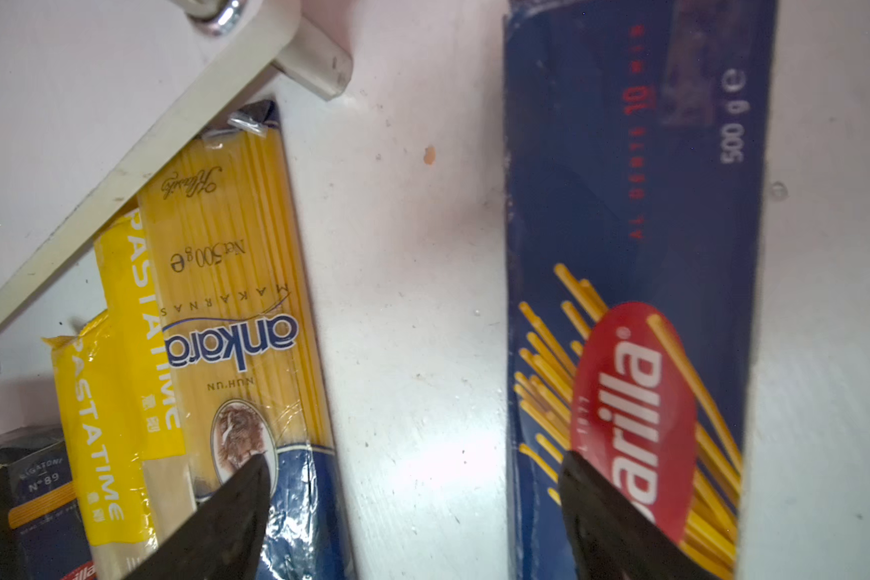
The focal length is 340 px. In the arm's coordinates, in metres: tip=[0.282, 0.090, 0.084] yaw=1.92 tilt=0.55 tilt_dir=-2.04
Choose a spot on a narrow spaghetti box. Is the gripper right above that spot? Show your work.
Narrow spaghetti box: at (639, 63)
Spot straight below the gripper: (463, 379)
Error right in the image ≈ 0.060 m
Error up in the image ≈ 0.110 m
Image right, in the arm's axes = (cos(yaw), sin(yaw)) = (cos(1.92), sin(1.92)) = (-0.342, 0.940)
Image up, in the arm's axes = (-sin(yaw), cos(yaw)) = (-0.940, -0.342)
Move = error right · image right + error up · image up = 0.060 · (-0.342, 0.940) + 0.110 · (-0.940, -0.342) = (-0.124, 0.019) m
Target = tip + move = (0.282, 0.090) + (-0.124, 0.019) = (0.158, 0.109) m
Distance to move = √((-0.124)² + 0.019²) = 0.125 m
Lined up (within 0.02 m)? 0.125 ≥ 0.02, so no
